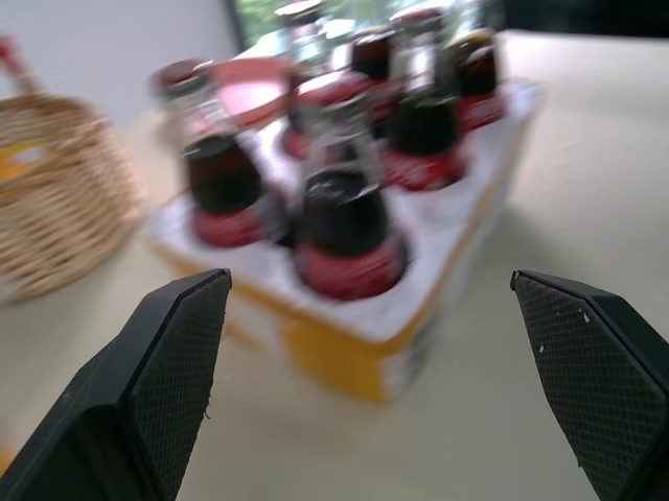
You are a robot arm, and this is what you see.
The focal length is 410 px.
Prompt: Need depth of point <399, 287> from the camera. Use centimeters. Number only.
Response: 17

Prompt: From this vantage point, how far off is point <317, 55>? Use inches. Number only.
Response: 10

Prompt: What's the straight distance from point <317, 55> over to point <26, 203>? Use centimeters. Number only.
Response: 25

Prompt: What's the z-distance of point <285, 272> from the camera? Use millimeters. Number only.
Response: 189

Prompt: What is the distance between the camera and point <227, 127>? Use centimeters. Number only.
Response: 21

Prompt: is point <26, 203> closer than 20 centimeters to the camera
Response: no

